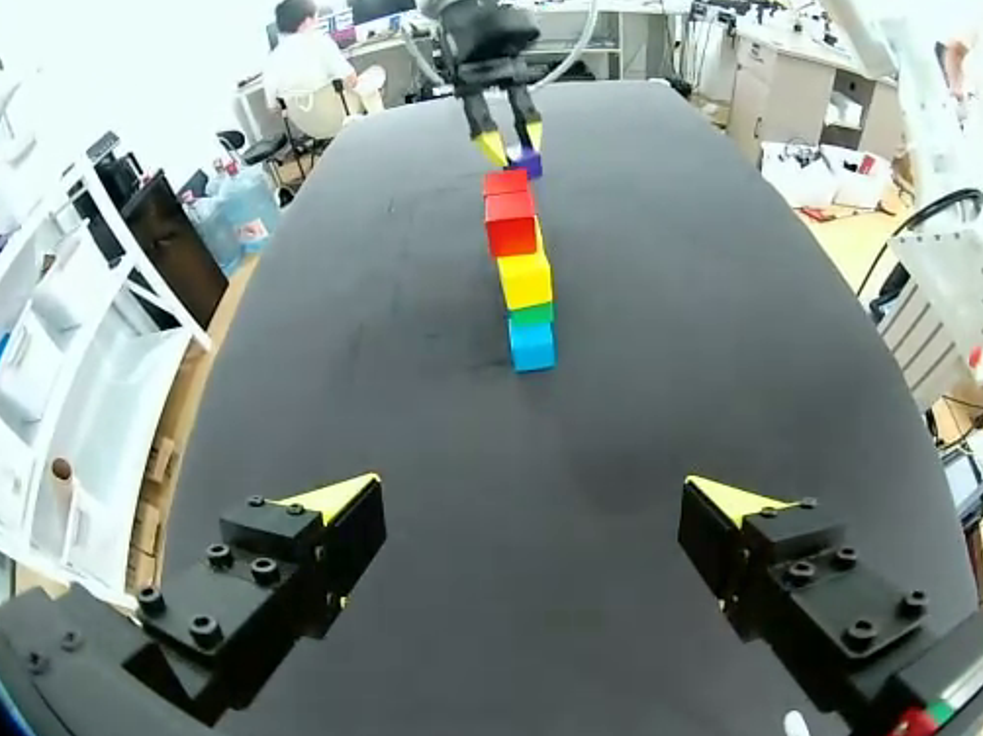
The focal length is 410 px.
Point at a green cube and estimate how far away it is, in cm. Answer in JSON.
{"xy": [535, 314], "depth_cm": 28.4}
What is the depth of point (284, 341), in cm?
35.6
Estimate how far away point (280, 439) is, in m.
0.287
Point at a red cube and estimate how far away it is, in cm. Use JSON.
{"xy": [508, 214], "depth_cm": 24.4}
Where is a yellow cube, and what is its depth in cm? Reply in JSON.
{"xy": [525, 273], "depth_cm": 25.4}
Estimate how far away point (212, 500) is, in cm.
25.0
